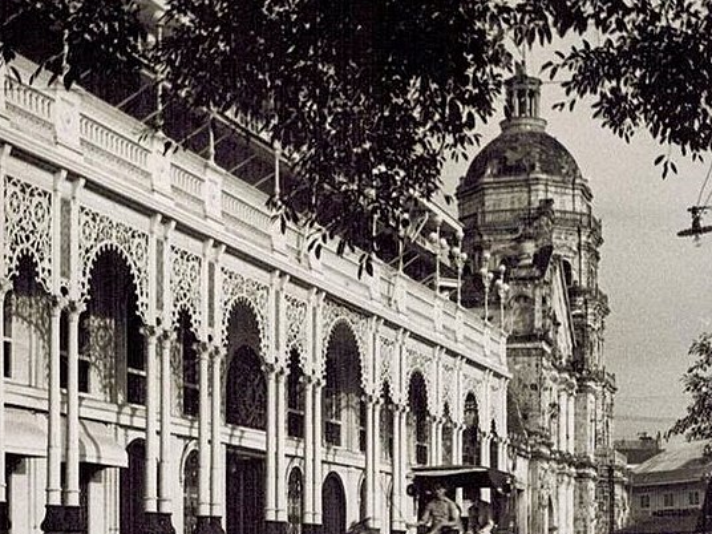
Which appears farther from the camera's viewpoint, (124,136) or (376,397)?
(376,397)

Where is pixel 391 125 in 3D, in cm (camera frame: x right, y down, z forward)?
(28, -112, 1396)

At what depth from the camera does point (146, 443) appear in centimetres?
2793

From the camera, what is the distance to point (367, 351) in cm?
3983

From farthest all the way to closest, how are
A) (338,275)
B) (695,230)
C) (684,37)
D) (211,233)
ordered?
(338,275) > (211,233) > (695,230) > (684,37)

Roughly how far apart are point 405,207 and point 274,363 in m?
18.3

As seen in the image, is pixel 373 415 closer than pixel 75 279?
No

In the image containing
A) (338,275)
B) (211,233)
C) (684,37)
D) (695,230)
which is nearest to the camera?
(684,37)

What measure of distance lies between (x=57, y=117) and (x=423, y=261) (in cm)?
3440

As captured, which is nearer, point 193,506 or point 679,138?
point 679,138

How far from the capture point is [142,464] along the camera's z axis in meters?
32.2

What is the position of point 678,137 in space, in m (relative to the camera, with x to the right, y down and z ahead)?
(2.72, -1.09, 14.88)

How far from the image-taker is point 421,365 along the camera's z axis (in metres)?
44.9

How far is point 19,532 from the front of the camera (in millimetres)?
27115

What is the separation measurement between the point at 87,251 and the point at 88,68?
1296 cm

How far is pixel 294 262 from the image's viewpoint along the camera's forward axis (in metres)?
34.5

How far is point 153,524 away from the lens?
1077 inches

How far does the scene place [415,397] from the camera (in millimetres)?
51628

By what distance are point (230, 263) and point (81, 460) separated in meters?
4.88

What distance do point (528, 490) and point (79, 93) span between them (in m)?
47.6

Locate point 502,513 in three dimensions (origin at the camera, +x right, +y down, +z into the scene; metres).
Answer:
(2.67, 4.49, 32.06)

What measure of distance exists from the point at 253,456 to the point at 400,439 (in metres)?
5.87

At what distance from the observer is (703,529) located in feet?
36.0
